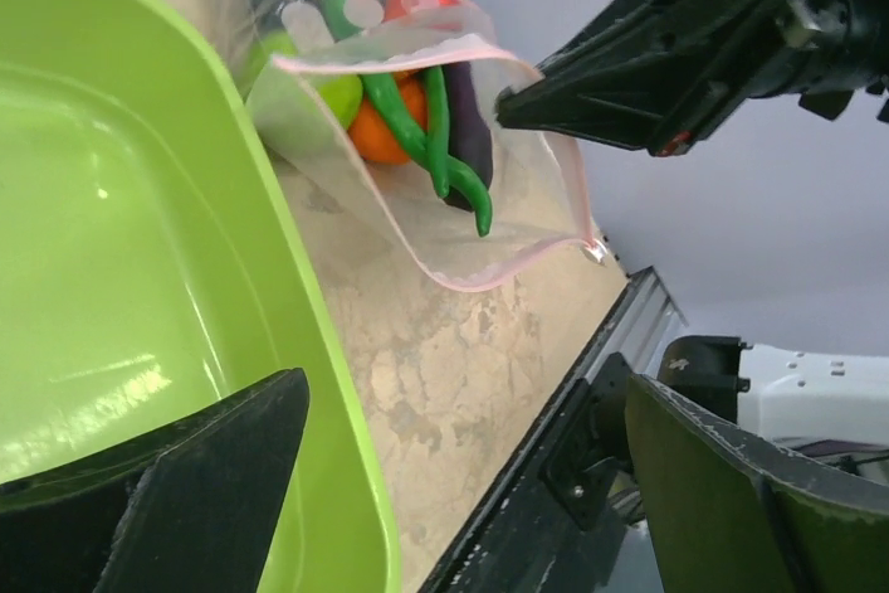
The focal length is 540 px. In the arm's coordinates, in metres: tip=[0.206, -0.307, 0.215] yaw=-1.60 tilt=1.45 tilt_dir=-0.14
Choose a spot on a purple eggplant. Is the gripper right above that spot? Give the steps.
Purple eggplant: at (467, 121)
Where the gripper would land: (210, 498)
Gap right in the picture ≈ 0.077 m
Gap up in the picture ≈ 0.256 m
Picture right, in the arm's axes = (cos(yaw), sin(yaw)) = (cos(-1.60), sin(-1.60)) = (-0.029, -1.000)
Picture up, in the arm's axes = (-sin(yaw), cos(yaw)) = (1.000, -0.029)
Move = gap right × picture right + gap up × picture up = 0.077 × (-0.029, -1.000) + 0.256 × (1.000, -0.029) = (0.254, -0.084) m
New position = tip + move = (0.206, -0.307) + (0.254, -0.084) = (0.460, -0.391) m
Distance to move = √(0.254² + (-0.084)²) = 0.268 m
Lined up (within 0.02 m)? 0.268 ≥ 0.02, so no
